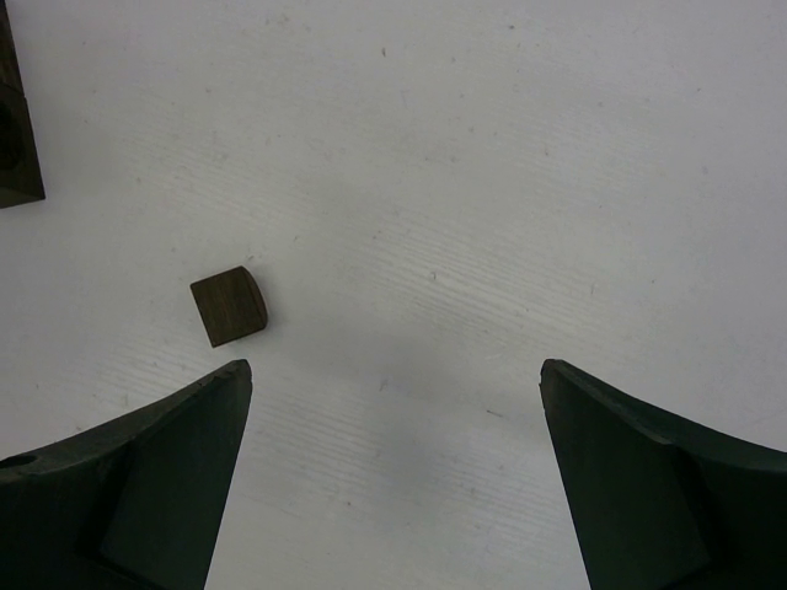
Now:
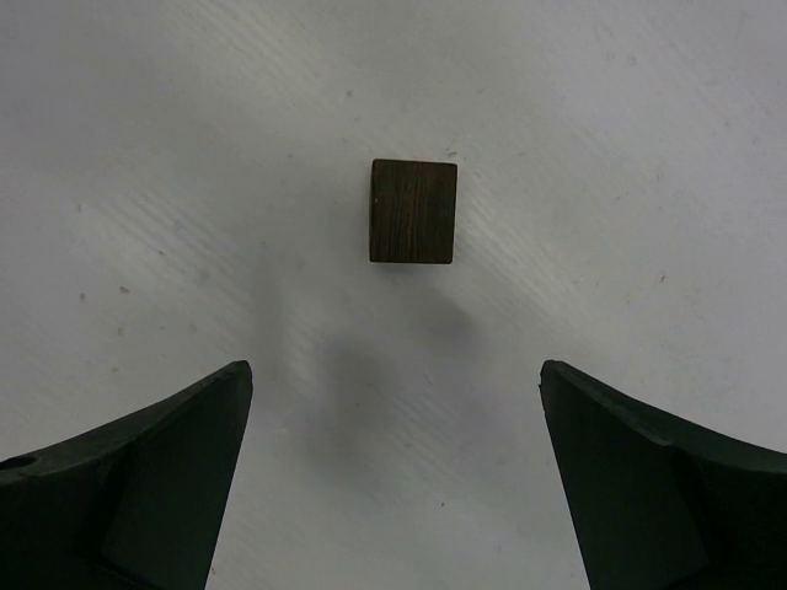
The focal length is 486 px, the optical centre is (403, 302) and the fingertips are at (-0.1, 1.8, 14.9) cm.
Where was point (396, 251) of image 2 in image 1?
[225, 334]
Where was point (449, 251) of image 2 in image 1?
[261, 321]
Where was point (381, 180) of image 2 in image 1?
[199, 295]
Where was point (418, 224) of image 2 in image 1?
[232, 312]
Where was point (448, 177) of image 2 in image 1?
[239, 277]
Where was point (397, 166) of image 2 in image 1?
[205, 283]
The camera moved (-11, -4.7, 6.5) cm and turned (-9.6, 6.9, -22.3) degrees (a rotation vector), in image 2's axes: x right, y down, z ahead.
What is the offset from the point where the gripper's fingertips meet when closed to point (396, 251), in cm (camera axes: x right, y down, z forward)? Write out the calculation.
Match in image 1: (225, 334)
Lens distortion: small
Without the rotation = (225, 334) rotated by (9.6, -6.9, 22.3) degrees = (171, 167)
Shift in x = 171 − 396 = -225 px
Pixels from centre = 171 − 403 = -232 px
Depth = (focal length × move right − pixels from centre × move ahead) / shift = (486 × (-11) − (-232) × 6.5) / (-225) = (-5346 − (-1508)) / (-225) = -3838 / (-225) = 17.1 cm
Right of the camera = (x − centre x) × depth / focal length = (396 − 403) × 17.1 / 486 = -0.2 cm
Down from the camera = (y − centre y) × depth / focal length = (251 − 302) × 17.1 / 486 = -1.8 cm
From the fingertips = (right, down, depth) − fingertips = (-0.2, -1.8, 17.1) − (-0.1, 1.8, 14.9) = (-0.1, -3.6, 2.2) cm
Between the fingers? no
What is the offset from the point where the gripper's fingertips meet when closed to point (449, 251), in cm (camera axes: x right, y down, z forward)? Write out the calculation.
Match in image 1: (261, 321)
Lens distortion: small
Without the rotation = (261, 321) rotated by (9.6, -6.9, 22.3) degrees = (213, 169)
Shift in x = 213 − 449 = -236 px
Pixels from centre = 213 − 403 = -190 px
Depth = (focal length × move right − pixels from centre × move ahead) / shift = (486 × (-11) − (-190) × 6.5) / (-236) = (-5346 − (-1235)) / (-236) = -4111 / (-236) = 17.4 cm
Right of the camera = (x − centre x) × depth / focal length = (449 − 403) × 17.4 / 486 = 1.6 cm
Down from the camera = (y − centre y) × depth / focal length = (251 − 302) × 17.4 / 486 = -1.8 cm
From the fingertips = (right, down, depth) − fingertips = (1.6, -1.8, 17.4) − (-0.1, 1.8, 14.9) = (1.7, -3.6, 2.5) cm
Between the fingers? no
